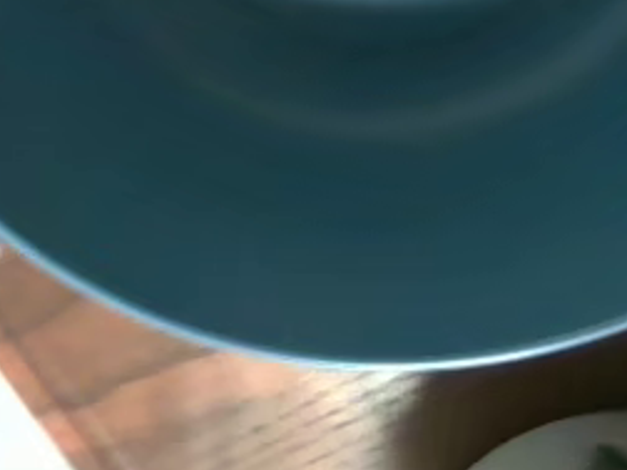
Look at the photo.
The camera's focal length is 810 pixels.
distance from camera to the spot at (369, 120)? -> 17 cm.
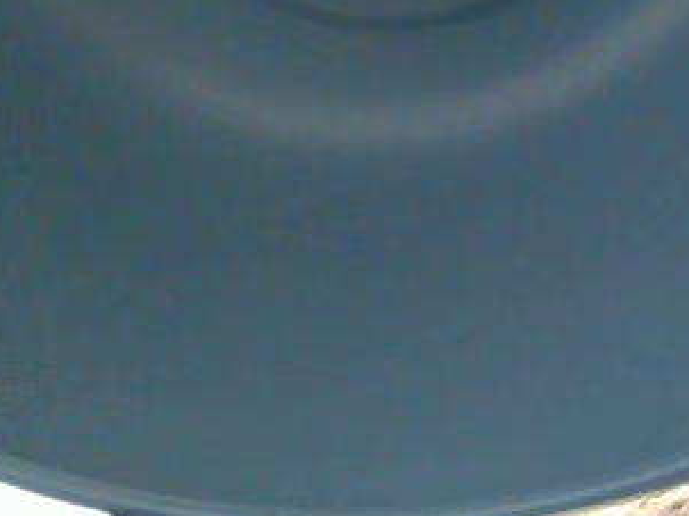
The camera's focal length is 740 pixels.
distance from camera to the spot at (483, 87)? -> 11 cm.
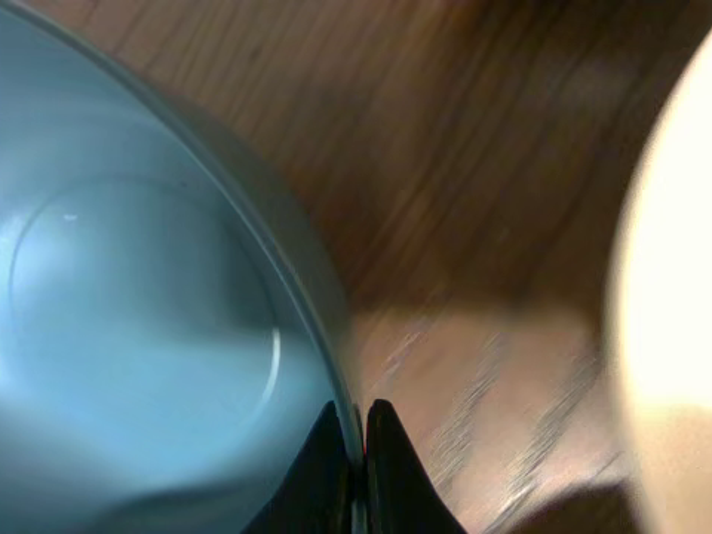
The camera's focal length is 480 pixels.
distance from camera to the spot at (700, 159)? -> 13 cm.
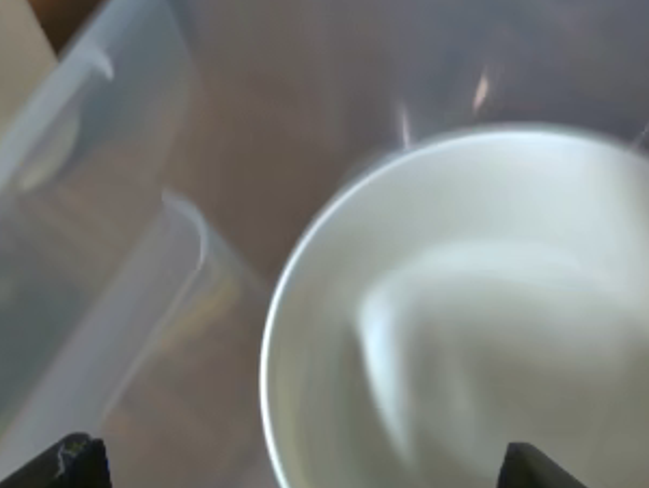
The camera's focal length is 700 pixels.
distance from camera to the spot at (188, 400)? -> 23 cm.
